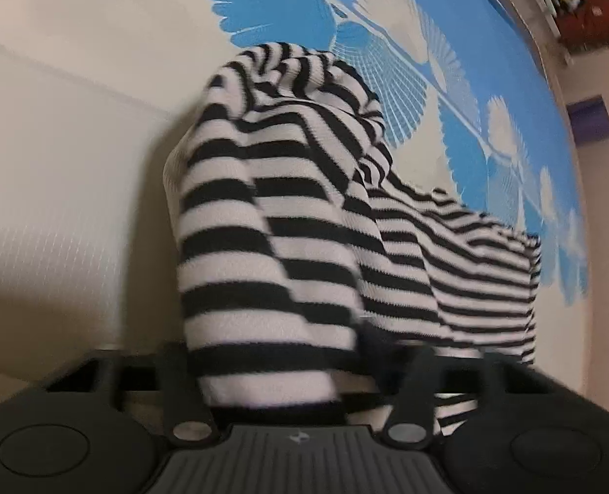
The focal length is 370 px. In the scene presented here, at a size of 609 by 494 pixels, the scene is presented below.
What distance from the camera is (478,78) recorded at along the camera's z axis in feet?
1.61

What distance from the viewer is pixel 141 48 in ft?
0.52

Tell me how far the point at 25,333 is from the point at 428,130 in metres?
0.38

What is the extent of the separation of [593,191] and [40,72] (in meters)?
1.72

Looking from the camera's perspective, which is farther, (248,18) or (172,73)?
(248,18)

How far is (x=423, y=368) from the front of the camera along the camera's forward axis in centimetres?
8.4

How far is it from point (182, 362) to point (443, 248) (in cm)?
21.2

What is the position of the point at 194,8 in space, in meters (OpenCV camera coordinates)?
(-0.067, -0.146, 0.182)

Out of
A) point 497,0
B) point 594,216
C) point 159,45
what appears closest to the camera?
point 159,45

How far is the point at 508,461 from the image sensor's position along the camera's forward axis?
5.0 cm

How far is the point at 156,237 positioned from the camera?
0.526ft

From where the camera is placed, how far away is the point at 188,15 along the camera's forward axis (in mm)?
179

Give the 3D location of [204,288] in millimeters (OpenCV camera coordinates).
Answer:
(-27, 11, 95)

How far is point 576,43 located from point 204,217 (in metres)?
1.72

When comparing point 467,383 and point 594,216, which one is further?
point 594,216

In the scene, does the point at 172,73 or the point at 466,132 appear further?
the point at 466,132

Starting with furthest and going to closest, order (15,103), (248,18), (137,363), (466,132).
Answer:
(466,132) > (248,18) > (15,103) > (137,363)

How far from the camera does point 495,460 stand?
0.168ft

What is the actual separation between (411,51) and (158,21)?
0.30m

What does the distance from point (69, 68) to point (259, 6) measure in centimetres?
14.6

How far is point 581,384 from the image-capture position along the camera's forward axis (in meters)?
0.87

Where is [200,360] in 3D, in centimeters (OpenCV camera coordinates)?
(-2.5, 2.8, 8.3)

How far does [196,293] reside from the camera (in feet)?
0.31
